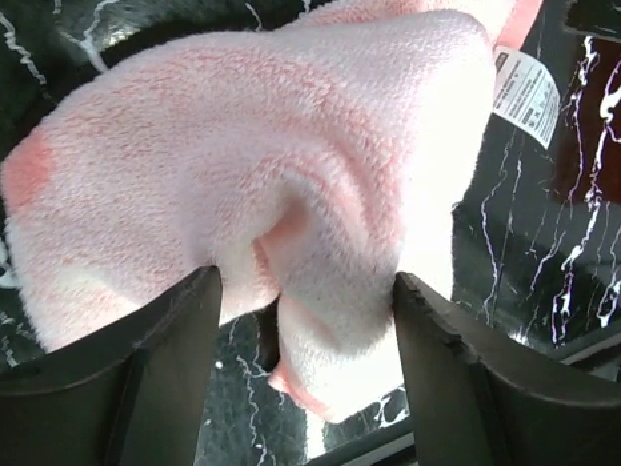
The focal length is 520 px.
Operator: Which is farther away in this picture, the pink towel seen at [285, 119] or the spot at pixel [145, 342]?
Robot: The pink towel seen at [285, 119]
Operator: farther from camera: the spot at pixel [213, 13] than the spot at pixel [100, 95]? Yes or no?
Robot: Yes
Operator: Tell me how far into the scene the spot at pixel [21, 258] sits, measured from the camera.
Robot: ~16.0 cm
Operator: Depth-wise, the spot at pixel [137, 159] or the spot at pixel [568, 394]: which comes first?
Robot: The spot at pixel [568, 394]
